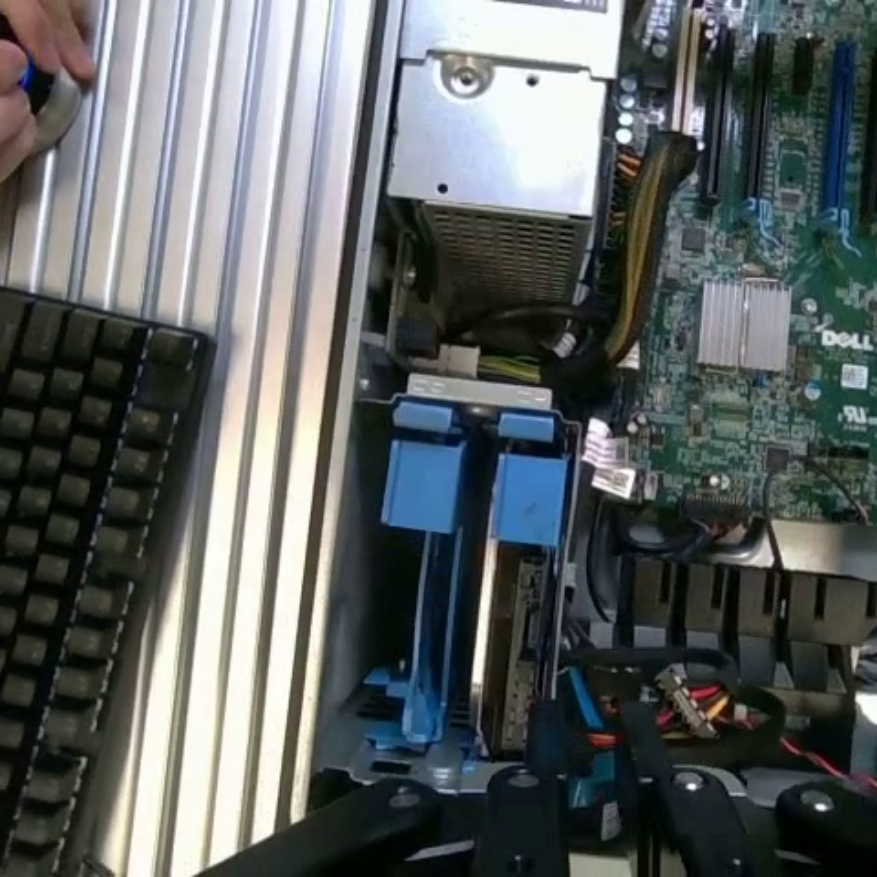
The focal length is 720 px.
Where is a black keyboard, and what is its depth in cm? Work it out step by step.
Location: (73, 401)
Edges: (81, 307), (81, 786)
Span in pixels = 786 − 307 = 479 px
Physical span ≈ 22.8 cm
Distance from the camera = focal length × physical span ÷ span in pixels = 720 × 22.8 ÷ 479 = 34.3 cm
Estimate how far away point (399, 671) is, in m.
0.254
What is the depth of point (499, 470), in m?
0.214
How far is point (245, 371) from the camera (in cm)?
37.5
